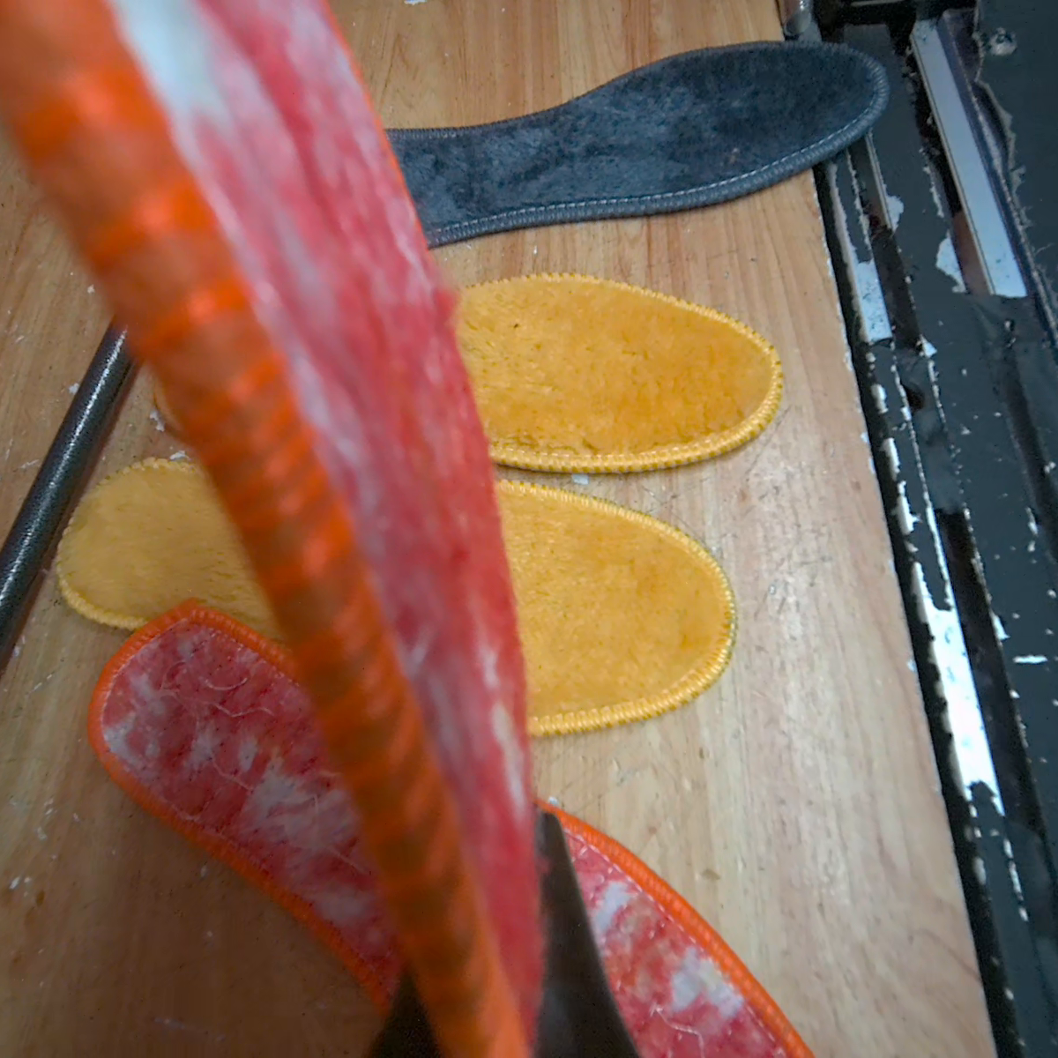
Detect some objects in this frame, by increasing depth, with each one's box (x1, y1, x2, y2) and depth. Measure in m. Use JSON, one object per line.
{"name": "yellow shoe insole", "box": [57, 459, 734, 735], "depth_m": 0.189}
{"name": "yellow shoe insole", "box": [458, 275, 782, 472], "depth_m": 0.222}
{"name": "dark gray shoe insole", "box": [389, 41, 889, 245], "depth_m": 0.253}

